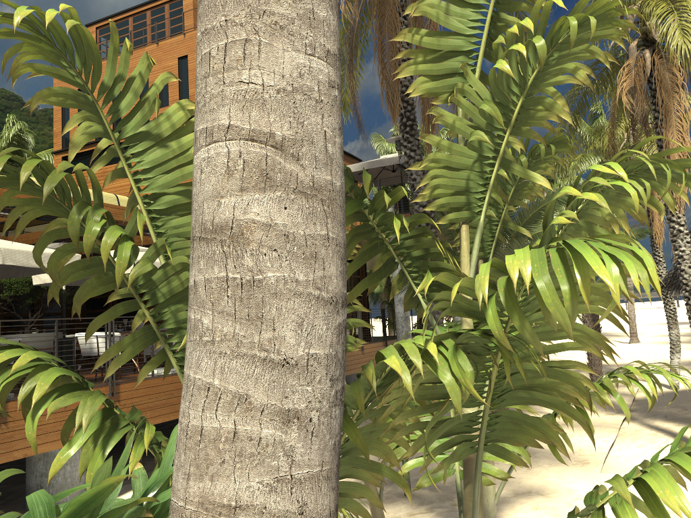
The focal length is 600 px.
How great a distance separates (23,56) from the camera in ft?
8.98

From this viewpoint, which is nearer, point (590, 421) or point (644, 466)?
point (644, 466)

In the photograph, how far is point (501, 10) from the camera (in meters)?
3.41

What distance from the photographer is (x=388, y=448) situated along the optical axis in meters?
3.02

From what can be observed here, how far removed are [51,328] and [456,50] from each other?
18.7 meters

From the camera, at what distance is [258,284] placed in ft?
4.44

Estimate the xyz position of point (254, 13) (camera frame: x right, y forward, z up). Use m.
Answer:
(-0.22, 1.46, 0.57)

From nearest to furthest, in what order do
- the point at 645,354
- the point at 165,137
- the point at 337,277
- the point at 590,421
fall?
the point at 337,277, the point at 165,137, the point at 590,421, the point at 645,354

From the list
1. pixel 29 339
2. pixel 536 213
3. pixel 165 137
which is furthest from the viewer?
pixel 29 339

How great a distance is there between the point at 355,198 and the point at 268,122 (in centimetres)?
155

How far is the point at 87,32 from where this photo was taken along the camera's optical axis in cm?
253

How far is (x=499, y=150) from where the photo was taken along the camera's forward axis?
10.9 feet

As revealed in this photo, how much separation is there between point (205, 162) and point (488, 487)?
4734 mm

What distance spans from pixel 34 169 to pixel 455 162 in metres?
2.03

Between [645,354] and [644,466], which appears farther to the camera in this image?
[645,354]

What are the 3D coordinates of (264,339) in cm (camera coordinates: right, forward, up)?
(-18, 134, -21)

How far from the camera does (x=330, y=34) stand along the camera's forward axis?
155 centimetres

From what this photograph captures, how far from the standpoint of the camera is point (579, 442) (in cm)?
1125

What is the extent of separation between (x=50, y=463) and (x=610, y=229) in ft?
27.0

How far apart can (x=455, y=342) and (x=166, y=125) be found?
1.67 metres

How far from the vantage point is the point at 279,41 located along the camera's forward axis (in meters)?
1.45

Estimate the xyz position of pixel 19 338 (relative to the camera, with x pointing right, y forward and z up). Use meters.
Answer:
(-4.63, 8.50, -1.30)

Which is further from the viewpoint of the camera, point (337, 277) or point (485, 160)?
point (485, 160)
